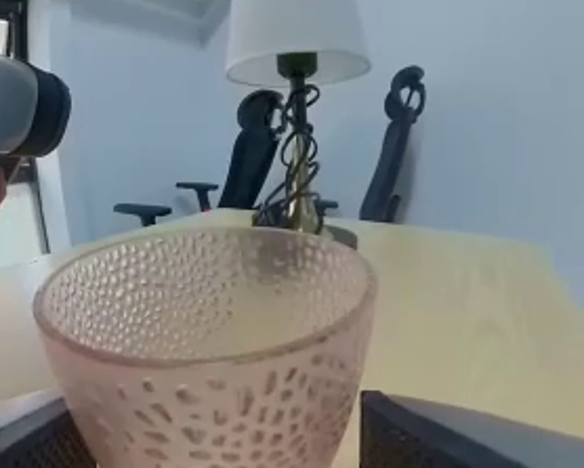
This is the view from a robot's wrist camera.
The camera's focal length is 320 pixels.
Query: Compute the depth of the lamp seen at (297, 22) in camera coordinates.
Result: 25.6 centimeters.
Query: Report the depth value at the cup seen at (211, 399).
Result: 4.8 centimeters.
Query: Estimate the distance between the camera and the spot at pixel (219, 55).
Result: 168.8 centimeters.
Query: At what distance from the camera does the spot at pixel (456, 395) appear?
Result: 15.7 centimeters.
Query: closest to cam between the spot at pixel (175, 422) and the spot at pixel (402, 387)?
Result: The spot at pixel (175, 422).
